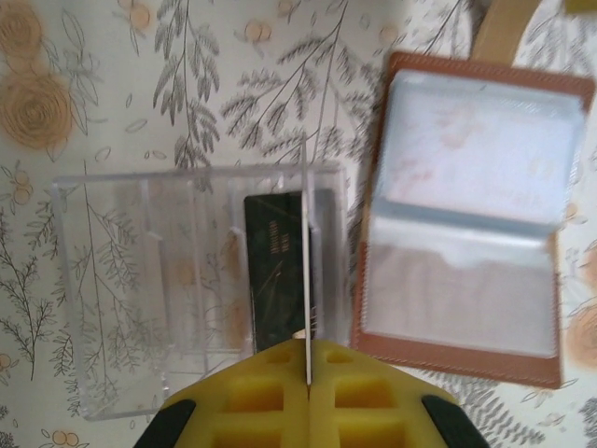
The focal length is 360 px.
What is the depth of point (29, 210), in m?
0.205
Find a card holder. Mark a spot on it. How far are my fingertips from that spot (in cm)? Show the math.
Where the fingertips would meet: pixel (308, 357), depth: about 9.4 cm
Card holder: pixel (476, 158), depth: about 17.8 cm
Forward = object depth - fingertip depth = 17.8 - 9.4 = 8.4 cm
Right of the fingertips: about 8.4 cm
Down from the fingertips: about -6.7 cm
Straight-line distance = sqrt(forward^2 + right^2 + down^2) = sqrt(8.4^2 + 8.4^2 + (-6.7)^2) = 13.6 cm
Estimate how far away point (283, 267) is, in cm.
16.9
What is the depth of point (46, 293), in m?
0.212
